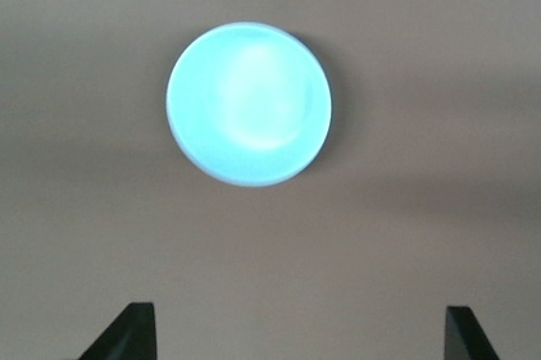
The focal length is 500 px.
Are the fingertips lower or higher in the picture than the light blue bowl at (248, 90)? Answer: The fingertips are lower in the picture.
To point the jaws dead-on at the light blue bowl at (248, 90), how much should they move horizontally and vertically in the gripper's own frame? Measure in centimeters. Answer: The in-plane displacement from the gripper axis to the light blue bowl at (248, 90) amounts to 5.8 centimeters left and 6.9 centimeters up.
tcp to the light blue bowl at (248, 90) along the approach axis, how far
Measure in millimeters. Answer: About 240 millimeters.
